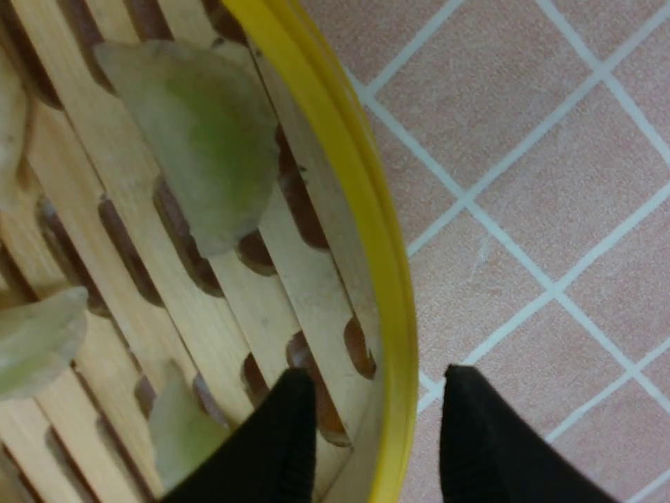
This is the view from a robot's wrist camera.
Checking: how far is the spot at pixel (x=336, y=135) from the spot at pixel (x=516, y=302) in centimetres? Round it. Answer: 9 cm
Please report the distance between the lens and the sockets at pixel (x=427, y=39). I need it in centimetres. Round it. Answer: not in view
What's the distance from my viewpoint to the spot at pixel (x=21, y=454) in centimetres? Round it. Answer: 18 cm
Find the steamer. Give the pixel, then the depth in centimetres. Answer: (x=354, y=154), 11 cm
